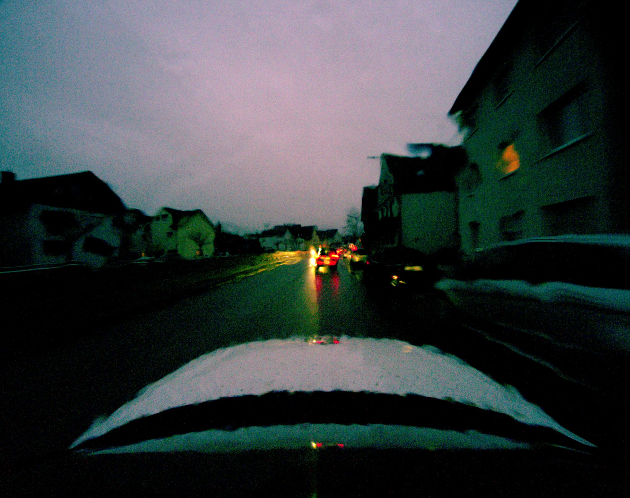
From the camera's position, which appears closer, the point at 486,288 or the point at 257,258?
the point at 486,288

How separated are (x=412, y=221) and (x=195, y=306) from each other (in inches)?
654

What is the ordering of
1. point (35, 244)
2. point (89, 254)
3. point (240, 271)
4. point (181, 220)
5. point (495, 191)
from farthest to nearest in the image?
point (181, 220) > point (89, 254) > point (35, 244) > point (240, 271) > point (495, 191)

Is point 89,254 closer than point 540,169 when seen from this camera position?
No

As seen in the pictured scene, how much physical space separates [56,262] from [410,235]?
32198mm

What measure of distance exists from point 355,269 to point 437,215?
790cm

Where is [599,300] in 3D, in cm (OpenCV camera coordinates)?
(231, 43, 194)

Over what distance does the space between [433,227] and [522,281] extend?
675 inches

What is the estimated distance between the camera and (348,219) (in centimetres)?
2451

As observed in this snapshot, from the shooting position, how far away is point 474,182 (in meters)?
11.6

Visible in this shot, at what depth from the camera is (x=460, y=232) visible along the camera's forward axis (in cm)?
1294

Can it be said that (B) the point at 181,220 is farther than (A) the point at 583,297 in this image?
Yes

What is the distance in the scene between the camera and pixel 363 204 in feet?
139

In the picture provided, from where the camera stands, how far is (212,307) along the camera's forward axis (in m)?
6.46

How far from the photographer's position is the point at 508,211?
8.66 meters

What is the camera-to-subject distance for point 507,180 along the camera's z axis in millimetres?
8607

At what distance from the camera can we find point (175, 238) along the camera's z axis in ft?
123

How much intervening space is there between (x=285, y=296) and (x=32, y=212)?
91.3ft

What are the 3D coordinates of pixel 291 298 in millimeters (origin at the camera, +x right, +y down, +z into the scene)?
(-878, 1557, 7326)

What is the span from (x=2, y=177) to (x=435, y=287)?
135 feet

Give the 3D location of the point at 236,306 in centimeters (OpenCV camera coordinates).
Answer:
(-224, 156, 639)

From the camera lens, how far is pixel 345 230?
80.5 ft

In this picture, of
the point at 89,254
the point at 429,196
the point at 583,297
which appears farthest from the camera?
the point at 89,254
